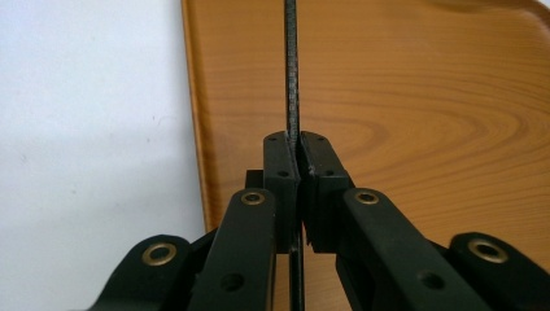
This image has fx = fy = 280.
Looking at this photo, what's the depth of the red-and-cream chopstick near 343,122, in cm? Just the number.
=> red-and-cream chopstick not found
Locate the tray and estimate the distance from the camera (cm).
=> 420,97, 20.1 cm
